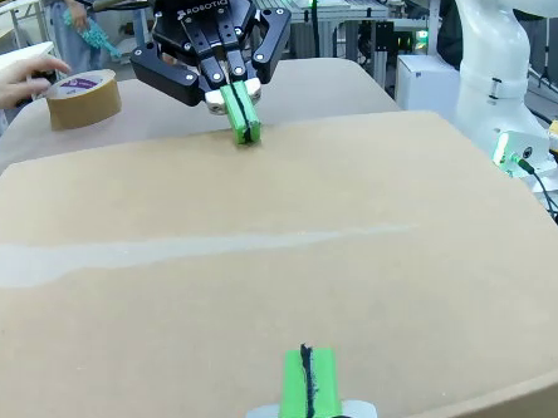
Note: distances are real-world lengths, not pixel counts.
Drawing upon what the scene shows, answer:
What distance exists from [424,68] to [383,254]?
184.3 centimetres

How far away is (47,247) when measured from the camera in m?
0.23

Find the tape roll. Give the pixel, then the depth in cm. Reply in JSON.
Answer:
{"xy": [82, 99], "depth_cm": 59.1}

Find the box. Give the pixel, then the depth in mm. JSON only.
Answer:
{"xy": [243, 264], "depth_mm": 215}

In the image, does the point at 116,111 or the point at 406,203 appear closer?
the point at 406,203

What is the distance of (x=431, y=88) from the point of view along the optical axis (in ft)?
6.10

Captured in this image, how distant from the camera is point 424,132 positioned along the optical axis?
12.70 inches

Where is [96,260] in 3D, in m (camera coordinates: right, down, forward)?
(-0.094, 0.025, 0.221)

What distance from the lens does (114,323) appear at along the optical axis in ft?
0.61

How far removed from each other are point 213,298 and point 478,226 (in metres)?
0.14

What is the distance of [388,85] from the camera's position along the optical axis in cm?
219.9

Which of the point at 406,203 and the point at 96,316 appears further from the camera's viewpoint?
the point at 406,203

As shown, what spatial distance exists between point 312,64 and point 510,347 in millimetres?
672

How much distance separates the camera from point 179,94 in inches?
12.22

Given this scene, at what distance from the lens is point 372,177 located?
27.2 cm

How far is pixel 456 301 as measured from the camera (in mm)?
189

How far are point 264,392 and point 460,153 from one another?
0.22m

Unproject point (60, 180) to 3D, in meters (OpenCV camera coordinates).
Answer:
(-0.152, -0.022, 0.294)

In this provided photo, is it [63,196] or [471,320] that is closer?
[471,320]
